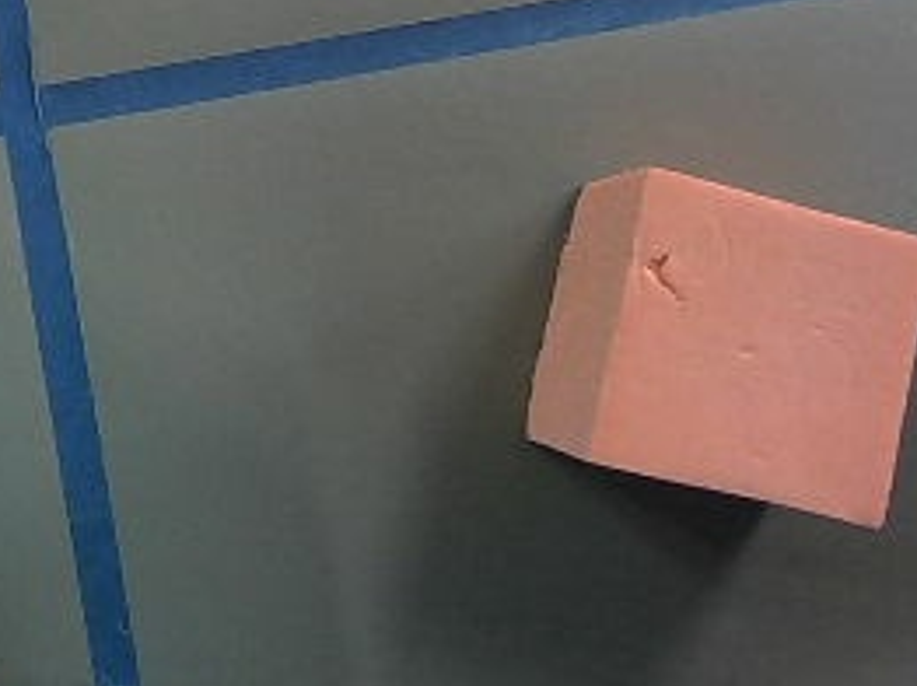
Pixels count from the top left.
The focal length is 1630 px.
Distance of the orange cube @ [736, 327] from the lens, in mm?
329 mm
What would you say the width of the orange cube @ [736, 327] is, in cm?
7.6 cm
